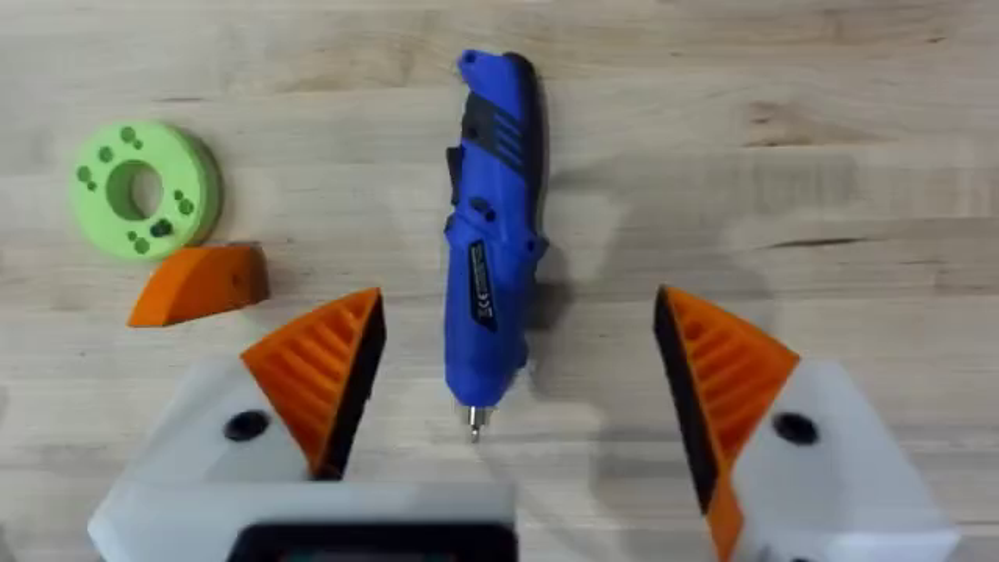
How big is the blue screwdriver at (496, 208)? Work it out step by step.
Real span ~ 19.6 cm
Edge pixels: (496, 55), (496, 403)
Span in pixels = 403 - 55 = 348 px
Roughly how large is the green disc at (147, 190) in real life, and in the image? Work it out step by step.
Real span ~ 9.1 cm
Edge pixels: (71, 190), (217, 190)
Span in pixels = 217 - 71 = 146 px
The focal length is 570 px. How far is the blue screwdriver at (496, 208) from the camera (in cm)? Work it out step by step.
Distance from the camera = focal length * real span / span in pixels = 570 * 19.6 / 348 = 32.1 cm
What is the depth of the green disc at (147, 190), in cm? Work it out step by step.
Distance from the camera = focal length * real span / span in pixels = 570 * 9.1 / 146 = 35.5 cm
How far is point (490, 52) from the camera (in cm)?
35.1
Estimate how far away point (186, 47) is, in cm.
36.6
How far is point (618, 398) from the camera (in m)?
0.358
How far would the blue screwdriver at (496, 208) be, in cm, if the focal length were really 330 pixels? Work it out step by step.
Distance from the camera = focal length * real span / span in pixels = 330 * 19.6 / 348 = 18.6 cm
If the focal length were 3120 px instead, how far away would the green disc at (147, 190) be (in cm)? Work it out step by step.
Distance from the camera = focal length * real span / span in pixels = 3120 * 9.1 / 146 = 194.5 cm
